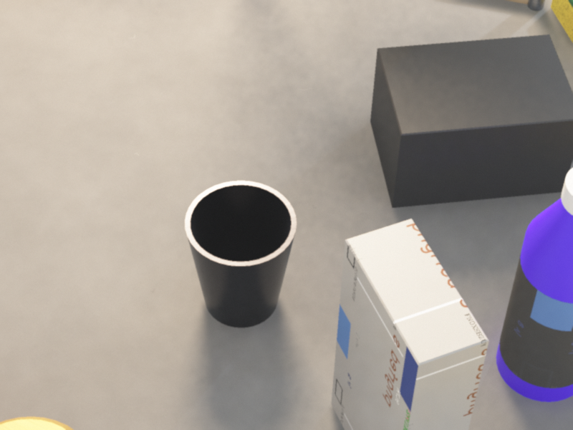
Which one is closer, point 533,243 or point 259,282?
point 533,243

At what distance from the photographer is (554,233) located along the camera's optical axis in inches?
28.52

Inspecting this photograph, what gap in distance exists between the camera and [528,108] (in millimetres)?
877

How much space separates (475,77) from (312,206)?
0.459 feet

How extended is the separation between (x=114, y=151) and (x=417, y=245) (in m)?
0.32

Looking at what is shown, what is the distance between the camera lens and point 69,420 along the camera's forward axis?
2.623 ft

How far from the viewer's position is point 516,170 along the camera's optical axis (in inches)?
35.51

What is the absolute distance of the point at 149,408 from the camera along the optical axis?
80.6cm

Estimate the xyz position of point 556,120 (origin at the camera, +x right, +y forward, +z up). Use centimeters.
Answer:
(17.6, 87.1, 6.1)

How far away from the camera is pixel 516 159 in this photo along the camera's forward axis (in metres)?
0.89

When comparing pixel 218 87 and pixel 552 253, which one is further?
pixel 218 87

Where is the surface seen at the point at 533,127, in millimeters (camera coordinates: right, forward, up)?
(160, 871, 57)

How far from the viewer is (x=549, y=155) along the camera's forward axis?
2.936 feet

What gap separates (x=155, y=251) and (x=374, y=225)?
14.8cm

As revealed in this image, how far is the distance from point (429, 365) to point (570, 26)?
45.9cm

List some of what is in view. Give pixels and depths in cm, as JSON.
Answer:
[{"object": "box", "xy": [403, 337], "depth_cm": 65.2}]

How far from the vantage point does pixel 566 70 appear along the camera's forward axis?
100.7 centimetres

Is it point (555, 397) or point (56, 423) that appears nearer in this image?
point (56, 423)
